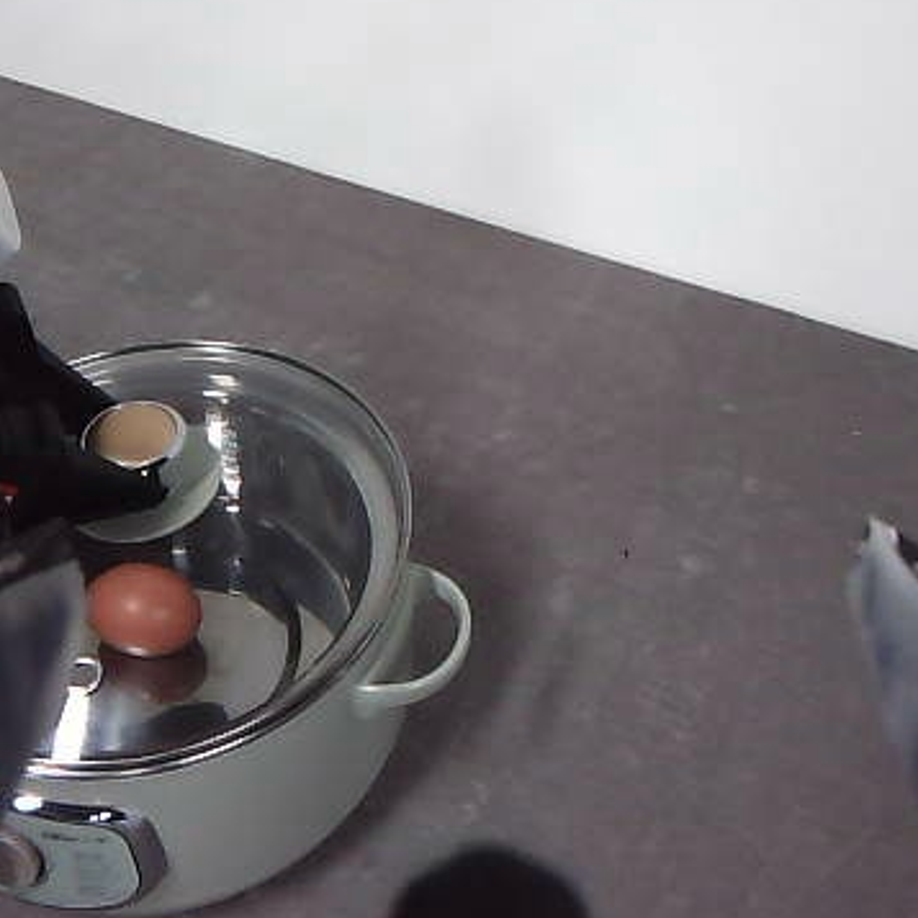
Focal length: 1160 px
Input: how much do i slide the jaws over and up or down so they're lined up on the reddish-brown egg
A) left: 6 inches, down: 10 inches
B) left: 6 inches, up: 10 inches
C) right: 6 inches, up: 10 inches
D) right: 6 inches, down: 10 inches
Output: A
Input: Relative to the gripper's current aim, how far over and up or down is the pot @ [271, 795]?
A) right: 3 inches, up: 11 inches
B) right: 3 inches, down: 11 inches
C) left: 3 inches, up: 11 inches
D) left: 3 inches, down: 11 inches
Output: D
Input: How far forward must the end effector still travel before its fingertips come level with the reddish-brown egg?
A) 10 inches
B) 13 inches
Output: B
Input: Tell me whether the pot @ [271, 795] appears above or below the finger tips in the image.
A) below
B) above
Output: A
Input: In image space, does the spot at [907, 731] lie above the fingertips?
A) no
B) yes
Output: A
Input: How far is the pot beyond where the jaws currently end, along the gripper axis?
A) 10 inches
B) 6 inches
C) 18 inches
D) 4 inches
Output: A
